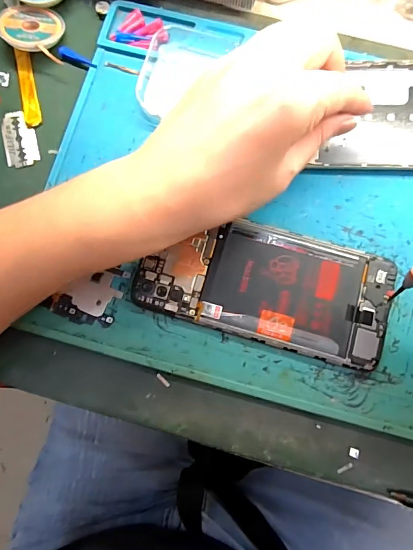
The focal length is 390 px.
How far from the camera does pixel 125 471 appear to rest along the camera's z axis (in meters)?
0.462

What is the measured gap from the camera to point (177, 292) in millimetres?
245

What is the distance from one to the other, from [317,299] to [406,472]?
0.372 feet

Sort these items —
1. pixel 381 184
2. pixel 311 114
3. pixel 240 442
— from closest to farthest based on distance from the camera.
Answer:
pixel 311 114, pixel 240 442, pixel 381 184

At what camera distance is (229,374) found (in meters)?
0.242

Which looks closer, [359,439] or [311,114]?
[311,114]

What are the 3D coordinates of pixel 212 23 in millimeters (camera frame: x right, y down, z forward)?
(5, -185, 288)

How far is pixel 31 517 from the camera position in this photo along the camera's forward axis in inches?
18.19

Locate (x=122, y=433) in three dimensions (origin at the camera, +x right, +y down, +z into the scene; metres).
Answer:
(-0.101, 0.190, 0.467)

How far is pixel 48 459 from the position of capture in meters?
0.466

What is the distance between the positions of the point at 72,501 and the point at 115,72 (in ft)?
1.458

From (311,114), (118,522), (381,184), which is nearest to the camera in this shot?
(311,114)

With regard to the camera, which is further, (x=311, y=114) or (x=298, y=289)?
(x=298, y=289)

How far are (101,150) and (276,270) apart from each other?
0.146 meters

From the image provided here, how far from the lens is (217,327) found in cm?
24.4

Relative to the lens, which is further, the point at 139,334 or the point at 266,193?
the point at 139,334

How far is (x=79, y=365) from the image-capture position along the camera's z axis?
24.6cm

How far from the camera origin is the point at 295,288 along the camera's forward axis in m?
0.244

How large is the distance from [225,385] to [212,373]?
1.2 centimetres

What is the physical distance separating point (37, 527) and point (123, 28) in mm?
517

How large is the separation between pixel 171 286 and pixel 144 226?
67mm

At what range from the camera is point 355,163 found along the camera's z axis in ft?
0.870

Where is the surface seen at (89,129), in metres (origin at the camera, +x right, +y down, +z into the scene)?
(-0.082, -0.102, 0.272)
